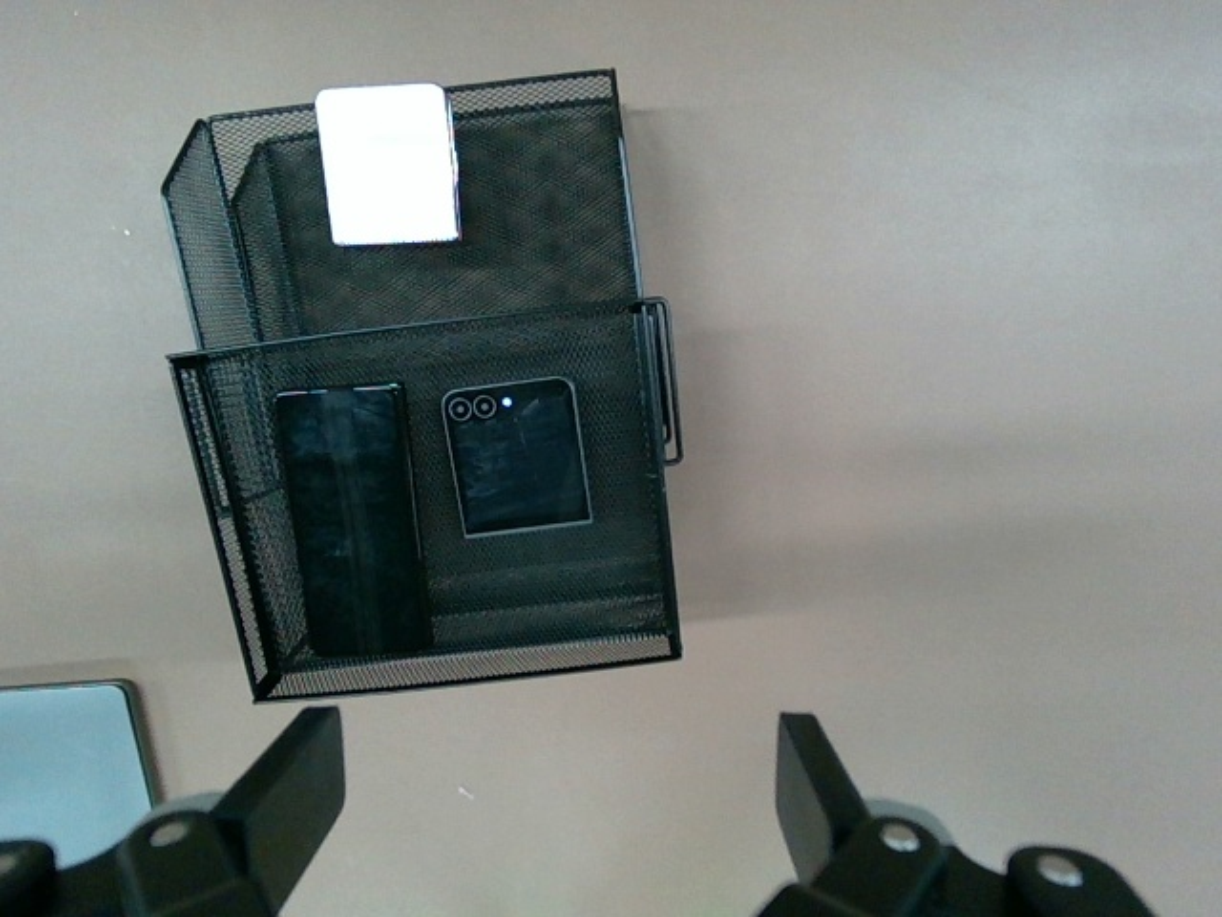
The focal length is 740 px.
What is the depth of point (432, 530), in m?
0.423
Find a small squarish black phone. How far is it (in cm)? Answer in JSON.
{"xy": [514, 457], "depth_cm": 39.8}
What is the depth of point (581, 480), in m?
0.399
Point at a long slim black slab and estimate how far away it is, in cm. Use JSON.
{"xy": [354, 520], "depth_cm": 41.0}
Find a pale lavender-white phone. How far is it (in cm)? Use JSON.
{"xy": [388, 165], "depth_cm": 42.3}
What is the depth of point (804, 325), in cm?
52.2
